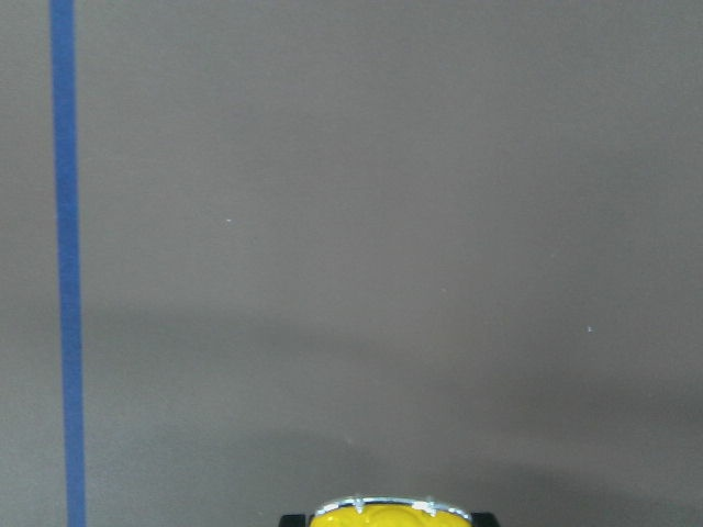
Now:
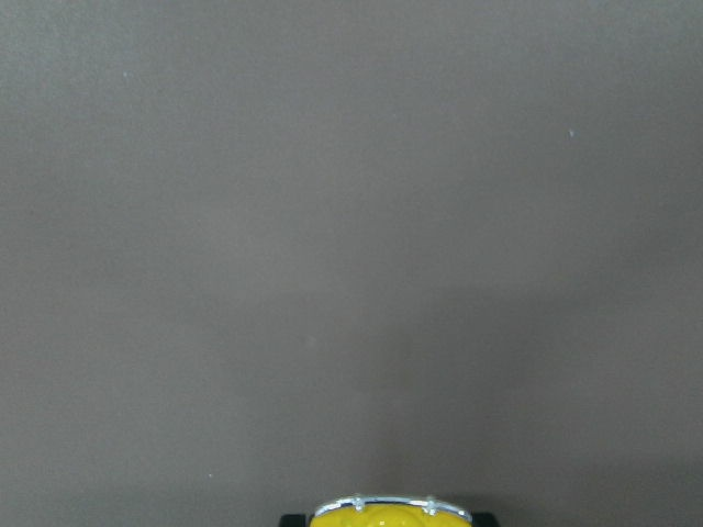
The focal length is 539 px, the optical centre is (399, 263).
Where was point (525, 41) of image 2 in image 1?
[568, 257]
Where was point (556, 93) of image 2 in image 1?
[584, 303]
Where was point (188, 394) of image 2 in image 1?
[252, 469]
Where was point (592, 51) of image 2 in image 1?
[622, 274]
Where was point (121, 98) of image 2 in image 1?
[225, 242]
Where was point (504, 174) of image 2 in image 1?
[529, 356]
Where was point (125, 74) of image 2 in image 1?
[231, 224]
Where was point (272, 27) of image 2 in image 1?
[358, 209]
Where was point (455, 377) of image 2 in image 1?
[460, 494]
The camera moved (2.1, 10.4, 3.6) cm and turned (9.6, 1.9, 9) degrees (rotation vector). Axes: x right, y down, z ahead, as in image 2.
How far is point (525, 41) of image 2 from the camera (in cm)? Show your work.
Match in image 1: (568, 257)
Lens distortion: small
Without the rotation = (568, 257) rotated by (-9.6, -1.9, -9) degrees = (554, 322)
Disparity in y = 322 − 41 = 281 px
Pixels from centre = 322 − 263 = 59 px
Depth = (focal length × move down − pixels from centre × move ahead) ÷ disparity = (539 × 10.4 − 59 × 3.6) ÷ 281 = (5605.6 − 212.4) ÷ 281 = 5393.2 ÷ 281 = 19.2 cm
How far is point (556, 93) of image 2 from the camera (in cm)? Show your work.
Match in image 1: (584, 303)
Lens distortion: small
Without the rotation = (584, 303) rotated by (-9.6, -1.9, -9) degrees = (579, 366)
Disparity in y = 366 − 93 = 273 px
Pixels from centre = 366 − 263 = 103 px
Depth = (focal length × move down − pixels from centre × move ahead) ÷ disparity = (539 × 10.4 − 103 × 3.6) ÷ 273 = (5605.6 − 370.8) ÷ 273 = 5234.8 ÷ 273 = 19.2 cm
